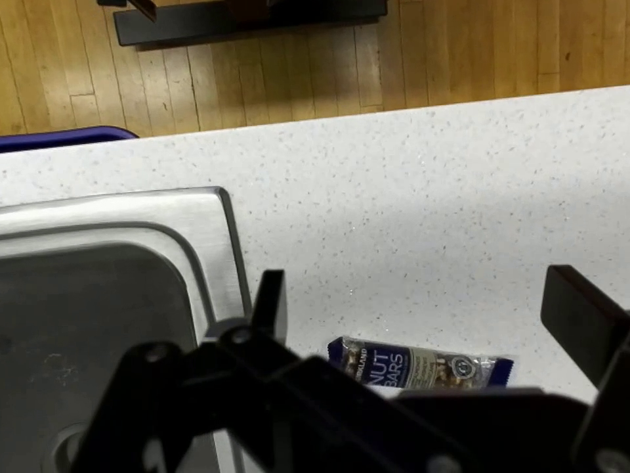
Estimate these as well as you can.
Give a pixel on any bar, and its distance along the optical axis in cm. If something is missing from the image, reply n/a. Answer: <419, 364>, 40 centimeters
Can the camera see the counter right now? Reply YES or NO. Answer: YES
